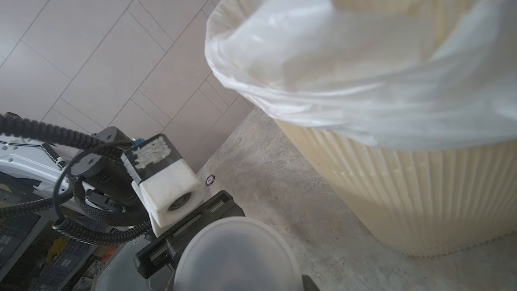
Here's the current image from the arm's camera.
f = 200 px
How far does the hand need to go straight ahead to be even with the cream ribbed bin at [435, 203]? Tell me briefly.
Estimated 4.8 centimeters.
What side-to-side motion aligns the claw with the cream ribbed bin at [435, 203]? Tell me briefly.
Something like 13.1 centimeters right.
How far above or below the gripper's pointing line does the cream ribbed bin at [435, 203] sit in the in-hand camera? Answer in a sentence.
The cream ribbed bin at [435, 203] is 1.1 centimeters up.
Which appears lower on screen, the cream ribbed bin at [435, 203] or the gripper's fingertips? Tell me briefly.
The gripper's fingertips are lower in the photo.
